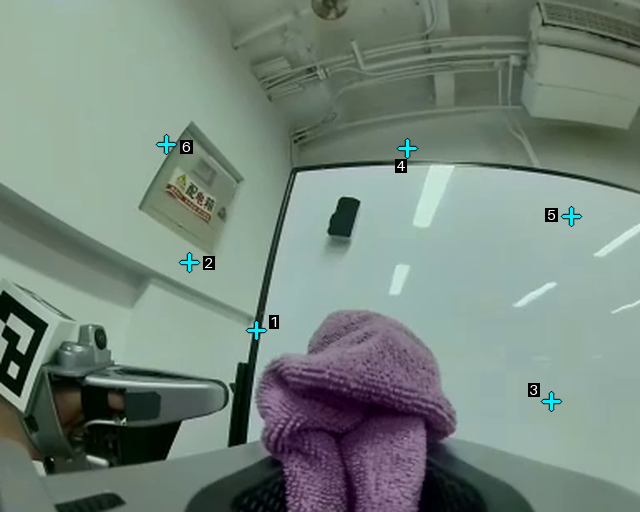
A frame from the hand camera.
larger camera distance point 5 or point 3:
point 5
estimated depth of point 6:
110.4 cm
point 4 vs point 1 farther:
point 4
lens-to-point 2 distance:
115.8 cm
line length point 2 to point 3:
138.3 cm
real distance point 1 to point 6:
105.6 cm
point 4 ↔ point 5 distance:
147.4 cm
